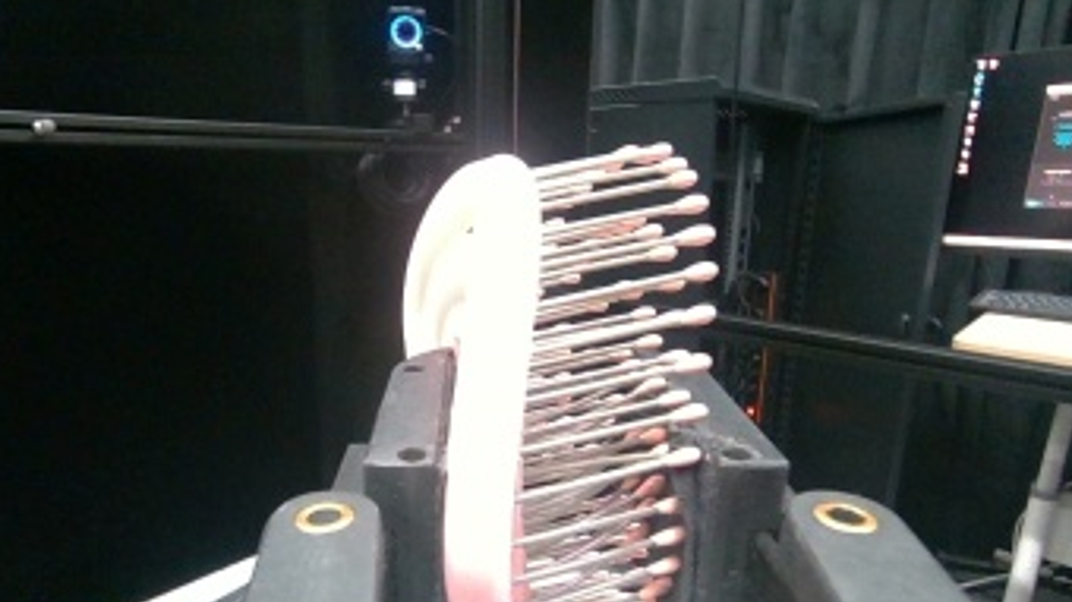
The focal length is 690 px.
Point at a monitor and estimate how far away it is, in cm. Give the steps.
Position in the image: (1054, 165)
Edge pixels: (1048, 52), (1048, 256)
Span in the image = 256 - 52 = 204 px
True span: about 35.0 cm
Depth = focal length * true span / span in the image = 690 * 35.0 / 204 = 118.4 cm
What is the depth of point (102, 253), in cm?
101.5
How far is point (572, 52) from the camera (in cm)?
127.1
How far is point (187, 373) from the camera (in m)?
1.146
